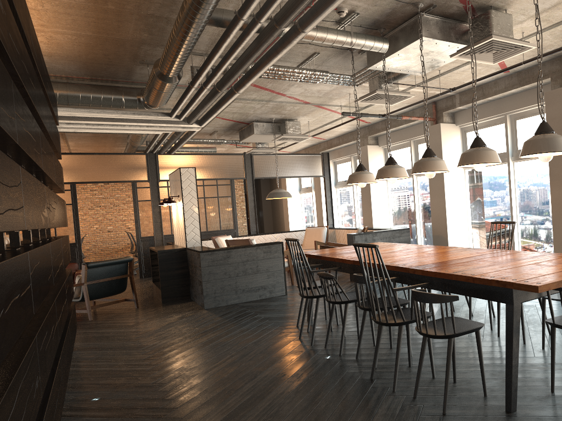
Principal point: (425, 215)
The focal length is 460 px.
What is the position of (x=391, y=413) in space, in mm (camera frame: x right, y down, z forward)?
(-212, 1231, 2835)

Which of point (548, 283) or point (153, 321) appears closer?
point (548, 283)

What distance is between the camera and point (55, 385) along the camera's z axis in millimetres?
2618

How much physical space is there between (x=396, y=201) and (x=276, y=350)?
21.3ft

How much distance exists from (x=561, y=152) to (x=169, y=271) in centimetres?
651

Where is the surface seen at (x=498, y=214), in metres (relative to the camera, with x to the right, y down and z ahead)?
(1.25, -0.01, 7.91)

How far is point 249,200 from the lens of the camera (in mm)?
10831

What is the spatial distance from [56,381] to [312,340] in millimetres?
2006

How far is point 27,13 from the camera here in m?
2.91

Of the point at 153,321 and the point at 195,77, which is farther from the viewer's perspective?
the point at 153,321

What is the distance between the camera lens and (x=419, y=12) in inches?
165

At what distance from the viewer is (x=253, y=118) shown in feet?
28.5

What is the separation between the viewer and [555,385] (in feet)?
10.1

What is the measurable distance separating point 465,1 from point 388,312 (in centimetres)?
286

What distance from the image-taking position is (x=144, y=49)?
4786mm

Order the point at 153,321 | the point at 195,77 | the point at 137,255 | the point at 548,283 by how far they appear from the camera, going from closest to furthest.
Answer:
the point at 548,283, the point at 195,77, the point at 153,321, the point at 137,255

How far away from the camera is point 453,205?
8.29 m

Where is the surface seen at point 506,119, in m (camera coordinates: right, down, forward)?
(1.31, -1.56, 7.46)

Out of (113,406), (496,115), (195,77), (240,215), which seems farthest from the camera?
(240,215)

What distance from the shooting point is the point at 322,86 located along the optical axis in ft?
22.2

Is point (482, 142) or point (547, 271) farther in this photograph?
point (482, 142)

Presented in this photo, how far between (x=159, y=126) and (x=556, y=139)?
6.47 meters

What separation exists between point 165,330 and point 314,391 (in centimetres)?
307
